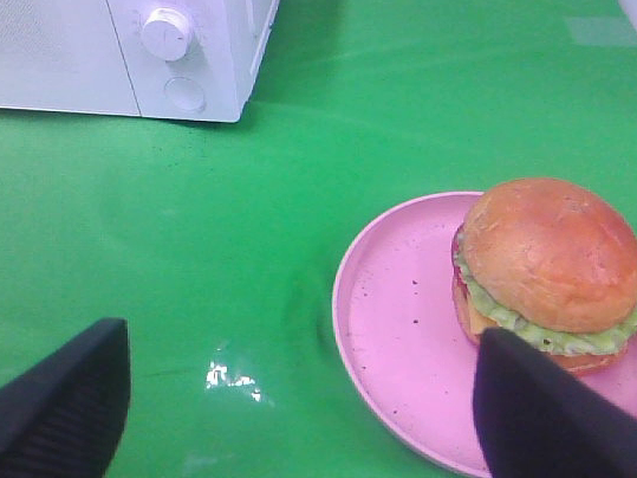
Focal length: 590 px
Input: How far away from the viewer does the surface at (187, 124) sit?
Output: From the viewpoint of this photo, the surface at (187, 124) is 55.1cm away.
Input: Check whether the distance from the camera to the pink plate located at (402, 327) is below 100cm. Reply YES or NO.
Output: YES.
